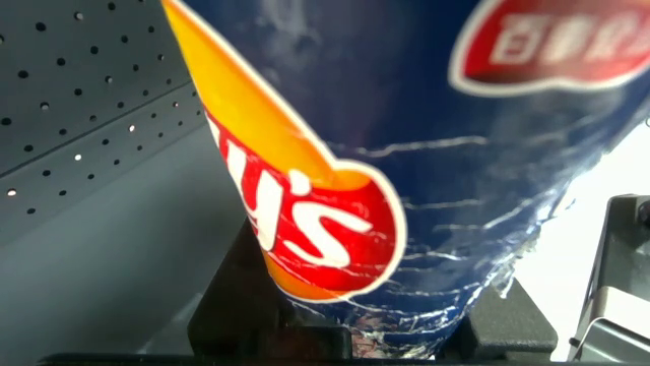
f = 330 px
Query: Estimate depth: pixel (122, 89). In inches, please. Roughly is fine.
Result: roughly 11 inches
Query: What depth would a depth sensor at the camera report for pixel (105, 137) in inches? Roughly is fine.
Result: roughly 11 inches
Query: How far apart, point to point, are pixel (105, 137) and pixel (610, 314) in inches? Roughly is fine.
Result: roughly 22 inches
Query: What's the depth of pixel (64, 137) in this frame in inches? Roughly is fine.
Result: roughly 10 inches
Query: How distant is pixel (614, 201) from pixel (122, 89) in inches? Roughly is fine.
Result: roughly 26 inches
